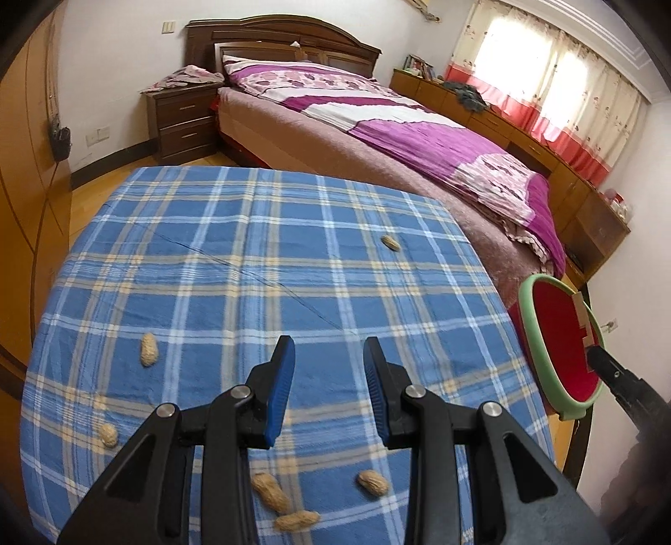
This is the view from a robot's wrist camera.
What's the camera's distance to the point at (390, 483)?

Approximately 14.4 cm

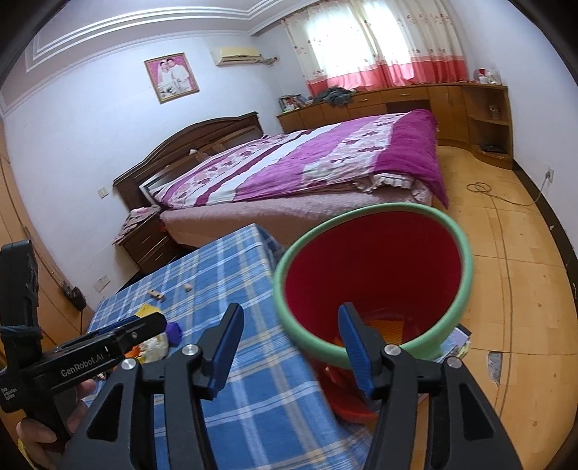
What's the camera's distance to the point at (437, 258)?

Approximately 26.7 cm

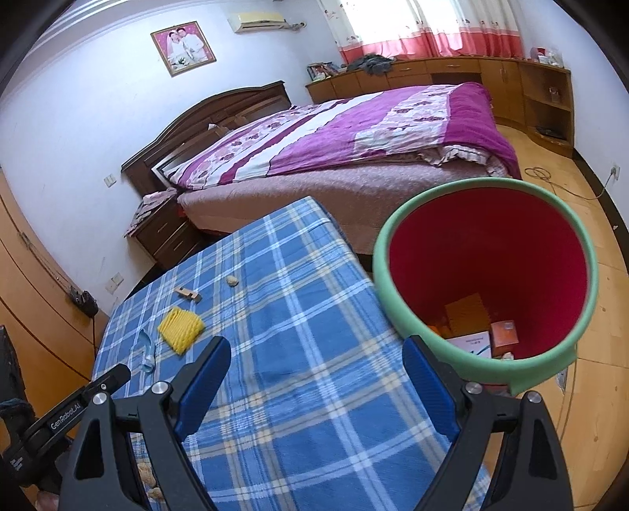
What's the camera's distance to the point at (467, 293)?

Approximately 37.5 cm

